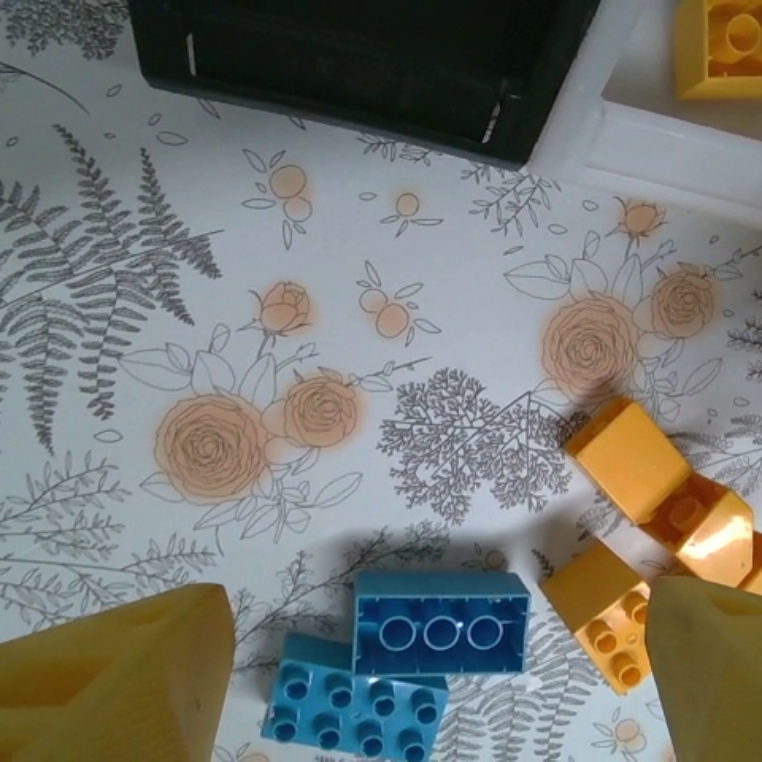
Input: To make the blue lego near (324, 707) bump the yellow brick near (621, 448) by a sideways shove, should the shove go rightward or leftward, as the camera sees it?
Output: rightward
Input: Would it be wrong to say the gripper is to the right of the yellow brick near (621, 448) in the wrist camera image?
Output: yes
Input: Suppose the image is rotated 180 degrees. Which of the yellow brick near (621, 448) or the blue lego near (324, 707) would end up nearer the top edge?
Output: the blue lego
